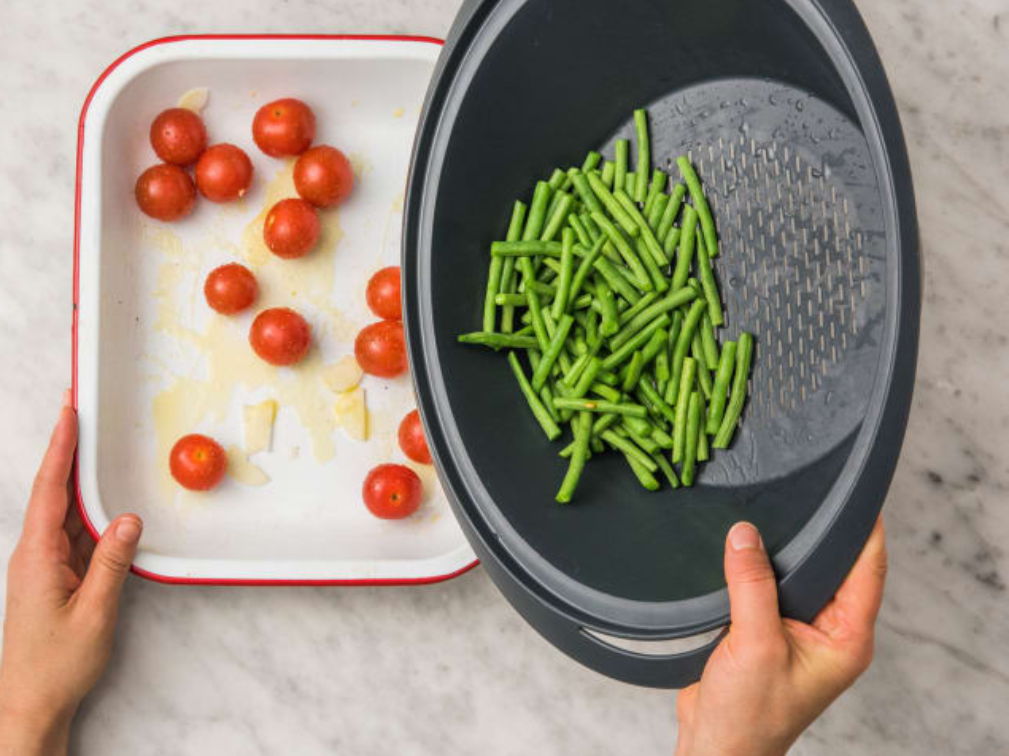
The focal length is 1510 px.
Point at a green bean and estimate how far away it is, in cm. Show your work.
Location: (509, 261)
Edge pixels: (502, 331), (518, 200)
Span in pixels = √((518 − 502)² + (331 − 200)²) = 132 px
Physical span ≈ 6.8 cm
Distance from the camera = focal length × physical span / span in pixels = 1510 × 6.8 / 132 = 77.8 cm
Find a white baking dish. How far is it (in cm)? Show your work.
Location: (197, 347)
Edge pixels: (235, 37), (255, 580)
Span in pixels = √((255 − 235)² + (580 − 37)²) = 543 px
Physical span ≈ 30.8 cm
Distance from the camera = focal length × physical span / span in pixels = 1510 × 30.8 / 543 = 85.7 cm
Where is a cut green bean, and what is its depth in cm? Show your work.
Location: (736, 393)
Edge pixels: (722, 448), (749, 334)
Span in pixels = √((749 − 722)² + (448 − 334)²) = 117 px
Physical span ≈ 5.9 cm
Distance from the camera = focal length × physical span / span in pixels = 1510 × 5.9 / 117 = 76.1 cm
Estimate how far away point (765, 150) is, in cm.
75.8
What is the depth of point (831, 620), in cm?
68.0
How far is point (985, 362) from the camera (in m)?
0.865
